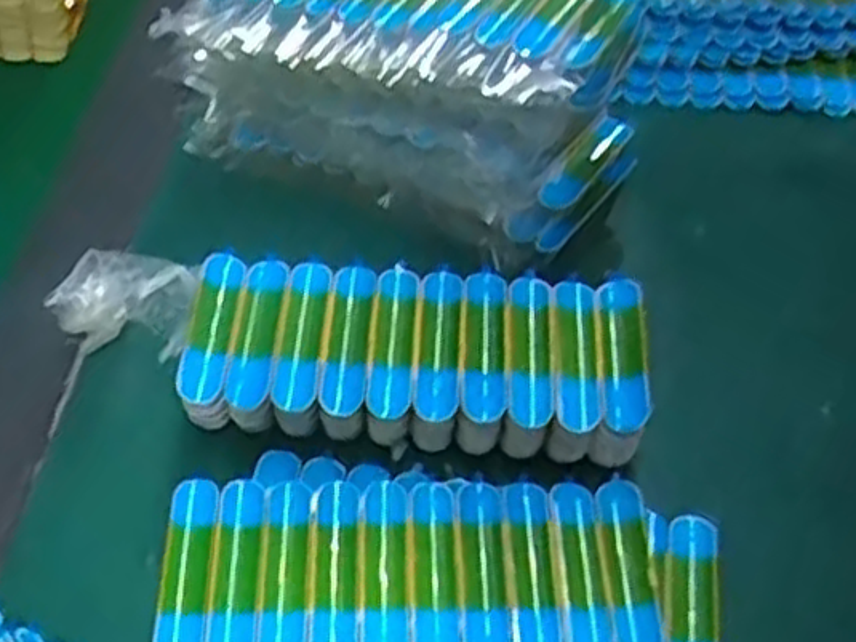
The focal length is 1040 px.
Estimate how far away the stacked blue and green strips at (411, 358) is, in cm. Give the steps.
Edges: (183, 346), (648, 379)
Actual size: about 16.3 cm
Apparent size = sqrt((648 - 183)^2 + (379 - 346)^2) = 466 px
Depth = focal length * actual size / apparent size = 1040 * 16.3 / 466 = 36.4 cm
